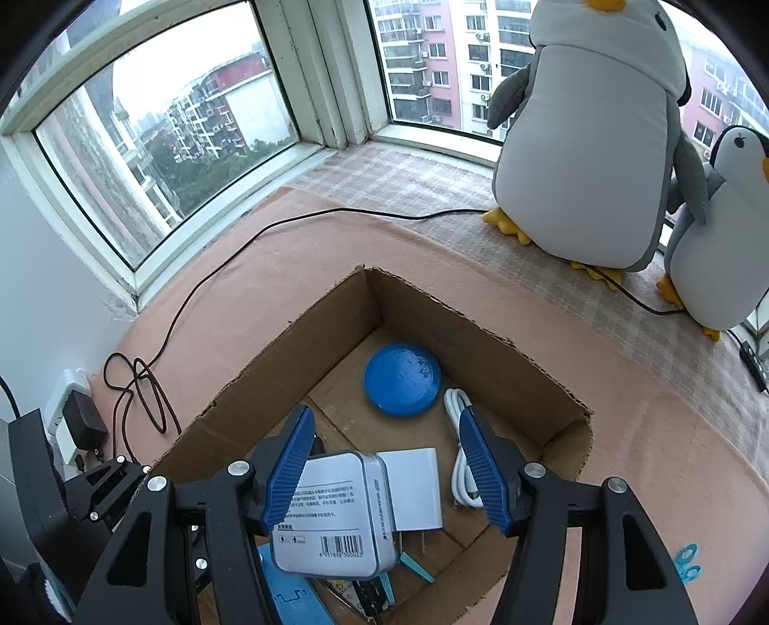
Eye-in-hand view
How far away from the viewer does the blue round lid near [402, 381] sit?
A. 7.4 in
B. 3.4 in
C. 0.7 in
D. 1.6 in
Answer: A
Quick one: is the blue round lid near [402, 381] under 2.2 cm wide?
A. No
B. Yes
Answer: A
